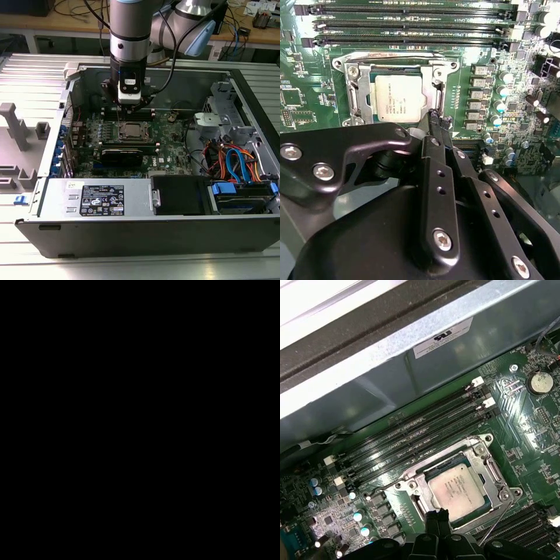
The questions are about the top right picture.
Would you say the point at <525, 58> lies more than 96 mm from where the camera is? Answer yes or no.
Yes
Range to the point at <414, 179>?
102 mm
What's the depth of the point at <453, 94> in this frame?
204 mm
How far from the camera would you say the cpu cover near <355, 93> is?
193 mm
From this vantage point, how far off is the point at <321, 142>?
83 mm
